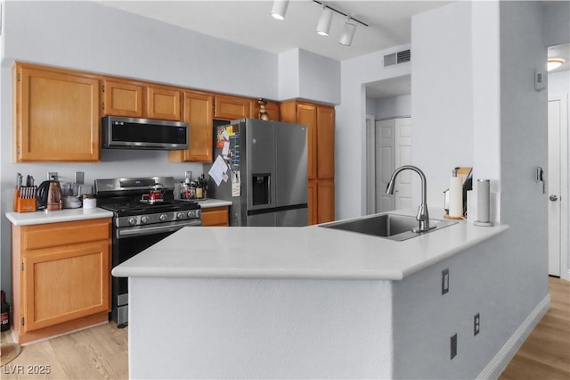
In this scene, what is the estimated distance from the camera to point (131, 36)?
331 centimetres

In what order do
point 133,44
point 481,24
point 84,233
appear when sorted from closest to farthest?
1. point 481,24
2. point 84,233
3. point 133,44

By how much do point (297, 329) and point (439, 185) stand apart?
2.26 meters

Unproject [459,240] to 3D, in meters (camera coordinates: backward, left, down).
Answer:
(-1.73, -0.80, 0.23)

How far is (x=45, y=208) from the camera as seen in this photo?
299 centimetres

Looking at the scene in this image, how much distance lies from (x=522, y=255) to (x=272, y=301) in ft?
6.81

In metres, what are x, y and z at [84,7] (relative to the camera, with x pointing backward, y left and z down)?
(-3.05, 1.63, -1.47)

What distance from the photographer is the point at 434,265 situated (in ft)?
5.16

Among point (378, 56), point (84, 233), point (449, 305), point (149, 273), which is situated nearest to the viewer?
point (149, 273)

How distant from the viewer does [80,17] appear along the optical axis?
3039 mm

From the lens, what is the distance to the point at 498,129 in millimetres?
2234

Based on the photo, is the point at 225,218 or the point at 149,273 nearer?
the point at 149,273

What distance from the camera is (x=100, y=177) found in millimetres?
3426

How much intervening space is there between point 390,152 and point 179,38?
348cm

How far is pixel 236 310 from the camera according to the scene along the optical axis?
1.35m

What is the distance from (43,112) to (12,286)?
4.55ft

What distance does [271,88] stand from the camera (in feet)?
14.4

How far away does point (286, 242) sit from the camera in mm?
1624

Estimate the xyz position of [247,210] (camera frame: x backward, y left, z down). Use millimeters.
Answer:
(-3633, 365, 202)

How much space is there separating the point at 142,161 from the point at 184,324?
106 inches

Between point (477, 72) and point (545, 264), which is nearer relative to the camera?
point (477, 72)

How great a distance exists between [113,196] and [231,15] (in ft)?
6.40
